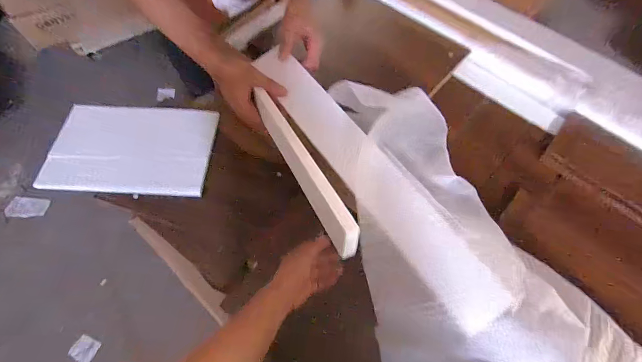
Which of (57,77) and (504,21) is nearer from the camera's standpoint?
(57,77)

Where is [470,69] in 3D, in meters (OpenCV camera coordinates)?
(0.367, -0.272, 0.786)

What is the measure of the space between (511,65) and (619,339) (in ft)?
1.96

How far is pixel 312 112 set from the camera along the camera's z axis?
53.6 centimetres

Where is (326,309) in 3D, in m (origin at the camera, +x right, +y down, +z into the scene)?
(0.006, 0.142, 0.353)

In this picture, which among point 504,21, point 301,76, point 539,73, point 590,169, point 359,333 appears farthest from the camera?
point 504,21

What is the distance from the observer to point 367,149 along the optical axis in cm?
47.0

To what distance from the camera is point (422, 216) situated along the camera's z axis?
1.375 ft

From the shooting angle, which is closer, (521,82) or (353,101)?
(353,101)

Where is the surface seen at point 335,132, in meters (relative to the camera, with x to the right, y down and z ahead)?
(0.023, -0.077, 0.509)

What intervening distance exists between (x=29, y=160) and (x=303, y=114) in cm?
37.7

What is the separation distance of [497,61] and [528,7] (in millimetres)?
926

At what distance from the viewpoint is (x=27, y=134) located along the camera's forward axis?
396mm

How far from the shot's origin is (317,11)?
0.95 m

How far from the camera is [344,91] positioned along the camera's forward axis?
1.595 feet

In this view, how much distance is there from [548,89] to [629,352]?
21.02 inches

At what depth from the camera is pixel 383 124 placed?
0.46m

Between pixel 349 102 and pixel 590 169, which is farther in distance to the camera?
pixel 590 169

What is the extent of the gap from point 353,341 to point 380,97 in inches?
12.33

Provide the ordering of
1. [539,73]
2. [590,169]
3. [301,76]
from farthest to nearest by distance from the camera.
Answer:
[539,73], [590,169], [301,76]

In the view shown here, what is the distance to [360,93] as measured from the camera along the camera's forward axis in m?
0.47

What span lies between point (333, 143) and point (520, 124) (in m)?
0.48

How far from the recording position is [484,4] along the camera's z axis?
1.01m
